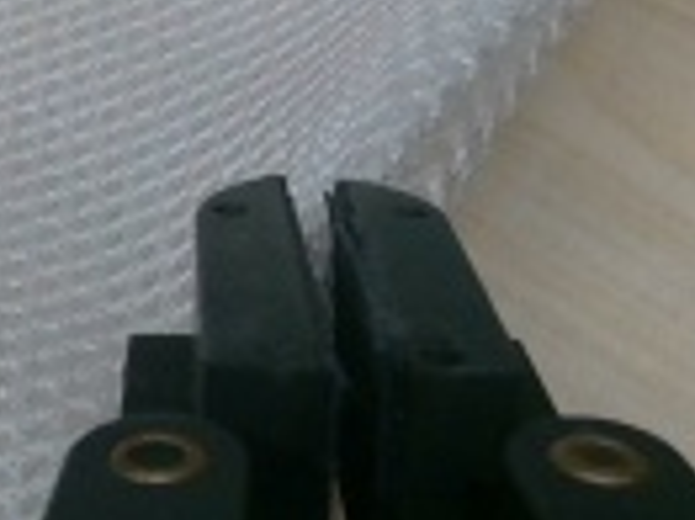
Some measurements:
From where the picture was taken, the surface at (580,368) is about 0.168 m away.
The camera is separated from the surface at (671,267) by 0.174 m.
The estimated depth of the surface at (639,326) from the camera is 0.171 m.
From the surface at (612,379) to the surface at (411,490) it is 0.095 m.
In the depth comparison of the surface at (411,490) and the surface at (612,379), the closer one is the surface at (411,490).
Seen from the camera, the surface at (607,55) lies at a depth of 0.185 m.
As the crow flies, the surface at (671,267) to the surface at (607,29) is 0.040 m.
